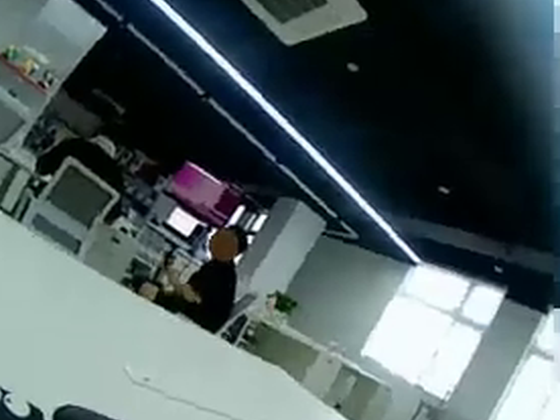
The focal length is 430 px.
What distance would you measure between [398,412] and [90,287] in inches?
180.71

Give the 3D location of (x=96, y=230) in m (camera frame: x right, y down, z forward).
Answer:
(-1.119, 0.070, 2.427)

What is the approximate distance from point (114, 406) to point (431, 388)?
15.937ft

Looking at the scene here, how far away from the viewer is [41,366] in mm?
348

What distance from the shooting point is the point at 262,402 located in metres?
0.71

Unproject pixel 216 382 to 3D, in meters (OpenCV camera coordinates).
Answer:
(-0.119, 0.282, 0.682)

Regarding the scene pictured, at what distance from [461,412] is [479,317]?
121.3 cm

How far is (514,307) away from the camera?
14.477 feet

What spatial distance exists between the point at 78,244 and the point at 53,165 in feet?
1.61

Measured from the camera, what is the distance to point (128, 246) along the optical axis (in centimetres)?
305.2

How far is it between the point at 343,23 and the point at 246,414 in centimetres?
232.4

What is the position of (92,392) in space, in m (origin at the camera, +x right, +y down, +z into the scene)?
(-0.196, 0.162, 0.368)

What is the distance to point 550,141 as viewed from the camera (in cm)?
233.7

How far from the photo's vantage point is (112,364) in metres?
0.48

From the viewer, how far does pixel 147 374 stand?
522mm

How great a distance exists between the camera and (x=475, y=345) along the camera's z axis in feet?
14.53

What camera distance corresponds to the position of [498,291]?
4.72 m

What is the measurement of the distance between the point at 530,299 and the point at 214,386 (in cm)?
482.5
